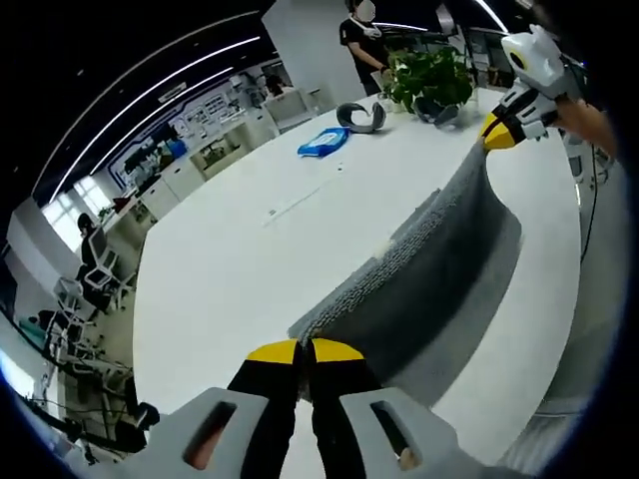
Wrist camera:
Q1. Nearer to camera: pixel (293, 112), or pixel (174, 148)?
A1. pixel (293, 112)

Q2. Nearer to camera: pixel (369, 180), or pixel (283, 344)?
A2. pixel (283, 344)

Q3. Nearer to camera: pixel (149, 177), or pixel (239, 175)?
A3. pixel (239, 175)

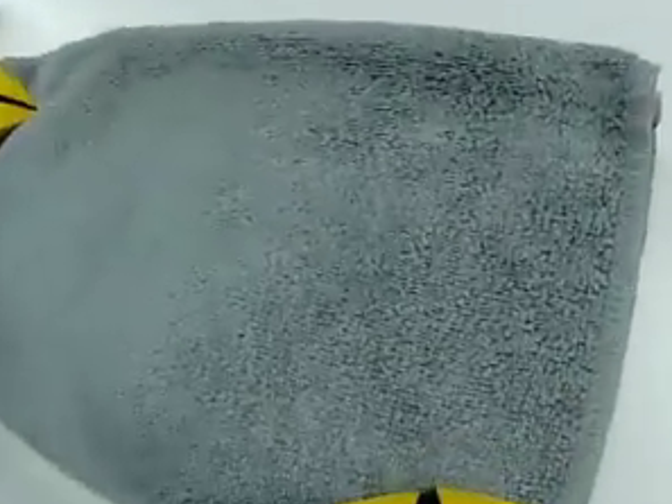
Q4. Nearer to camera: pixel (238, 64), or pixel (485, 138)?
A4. pixel (485, 138)

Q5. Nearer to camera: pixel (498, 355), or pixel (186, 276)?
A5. pixel (498, 355)

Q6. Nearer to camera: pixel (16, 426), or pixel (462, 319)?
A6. pixel (462, 319)

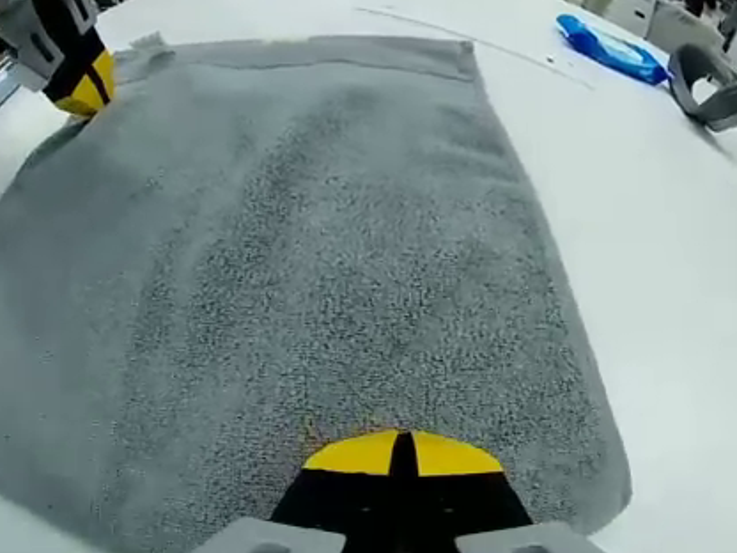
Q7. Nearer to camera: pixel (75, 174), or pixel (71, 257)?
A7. pixel (71, 257)

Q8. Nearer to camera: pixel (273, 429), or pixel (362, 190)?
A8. pixel (273, 429)

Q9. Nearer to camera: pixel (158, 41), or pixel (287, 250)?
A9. pixel (287, 250)

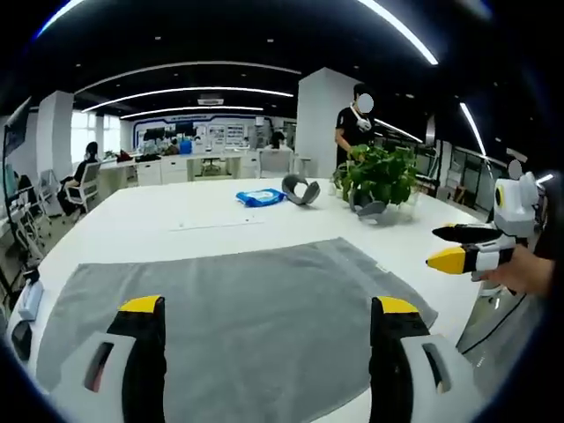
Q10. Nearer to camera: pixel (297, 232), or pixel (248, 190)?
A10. pixel (297, 232)

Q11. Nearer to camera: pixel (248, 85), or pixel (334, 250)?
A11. pixel (334, 250)

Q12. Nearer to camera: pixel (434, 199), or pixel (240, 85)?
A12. pixel (434, 199)

